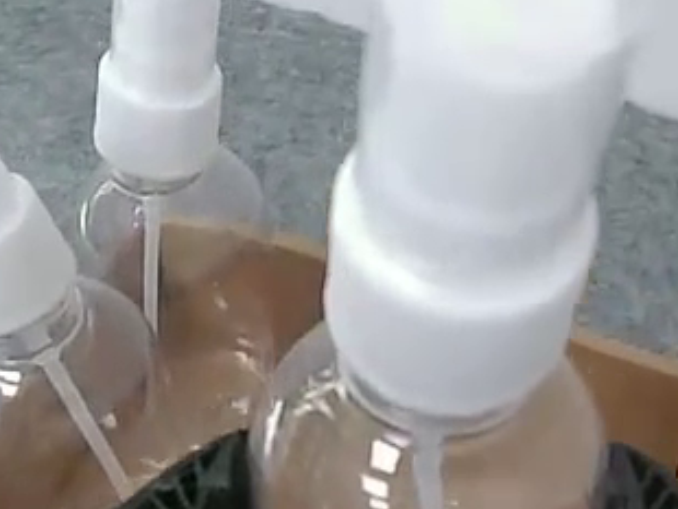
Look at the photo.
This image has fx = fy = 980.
Question: Please verify whether the lens is less than 670 mm from the spot at 272,143. Yes or no?
Answer: Yes.

Question: Please verify whether the lens is less than 800 mm from the spot at 265,57. Yes or no?
Answer: Yes.

Question: Please verify whether the lens is less than 680 mm from the spot at 628,162. Yes or no?
Answer: Yes.

Question: Please verify whether the lens is less than 600 mm from the spot at 44,77. Yes or no?
Answer: Yes.

Question: Please verify whether the lens is less than 340 mm from the spot at 646,422. Yes or no?
Answer: Yes.

Question: Please verify whether the lens is less than 900 mm from the spot at 665,44. Yes or no?
Answer: Yes.

